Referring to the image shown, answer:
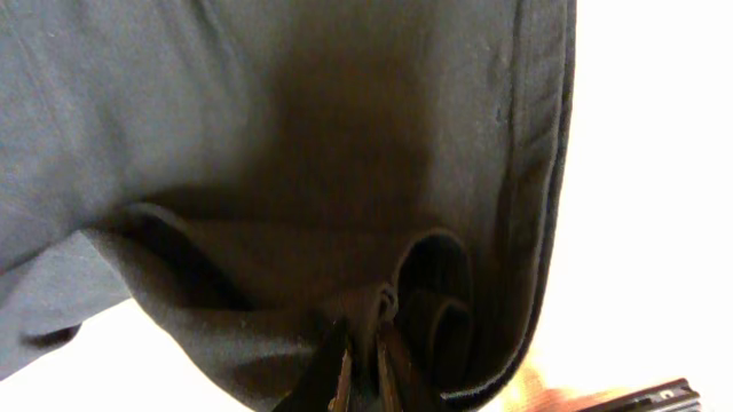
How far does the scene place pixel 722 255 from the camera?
27.5 centimetres

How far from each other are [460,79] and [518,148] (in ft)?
0.181

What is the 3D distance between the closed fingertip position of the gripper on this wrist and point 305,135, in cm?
14.5

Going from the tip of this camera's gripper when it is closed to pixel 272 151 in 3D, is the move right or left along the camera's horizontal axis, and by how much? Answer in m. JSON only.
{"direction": "left", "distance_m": 0.053}

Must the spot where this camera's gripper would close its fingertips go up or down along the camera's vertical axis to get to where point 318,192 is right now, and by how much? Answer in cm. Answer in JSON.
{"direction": "up", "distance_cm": 4.2}

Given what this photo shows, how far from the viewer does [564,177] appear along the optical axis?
23.3 cm

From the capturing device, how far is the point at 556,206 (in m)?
0.237

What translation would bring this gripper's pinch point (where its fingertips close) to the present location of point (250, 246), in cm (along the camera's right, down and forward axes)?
(-6.6, -1.0, 12.4)

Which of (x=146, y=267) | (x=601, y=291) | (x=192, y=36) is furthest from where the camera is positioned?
(x=601, y=291)

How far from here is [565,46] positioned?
0.197 metres

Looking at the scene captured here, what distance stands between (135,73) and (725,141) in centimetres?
35.0

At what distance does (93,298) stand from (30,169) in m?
0.091

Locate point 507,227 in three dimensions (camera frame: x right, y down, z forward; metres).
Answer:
(0.093, 0.015, 0.239)

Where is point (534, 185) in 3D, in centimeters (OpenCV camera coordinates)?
(10.6, -1.2, 23.0)

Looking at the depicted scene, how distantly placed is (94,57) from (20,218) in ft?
0.371

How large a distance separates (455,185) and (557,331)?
0.174 m

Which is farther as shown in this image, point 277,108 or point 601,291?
point 601,291

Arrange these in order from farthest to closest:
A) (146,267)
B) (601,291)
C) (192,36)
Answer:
(601,291), (146,267), (192,36)

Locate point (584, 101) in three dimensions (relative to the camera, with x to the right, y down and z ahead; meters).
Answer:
(0.127, -0.059, 0.212)

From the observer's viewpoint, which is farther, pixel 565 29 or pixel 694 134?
pixel 694 134

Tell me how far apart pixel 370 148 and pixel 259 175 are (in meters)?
0.068

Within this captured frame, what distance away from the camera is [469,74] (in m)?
0.205

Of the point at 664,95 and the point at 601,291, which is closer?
the point at 664,95

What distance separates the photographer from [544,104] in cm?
21.2

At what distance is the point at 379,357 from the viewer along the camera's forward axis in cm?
7.4

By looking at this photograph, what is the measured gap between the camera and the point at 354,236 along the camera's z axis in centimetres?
23.0

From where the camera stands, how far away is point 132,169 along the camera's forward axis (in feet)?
0.714
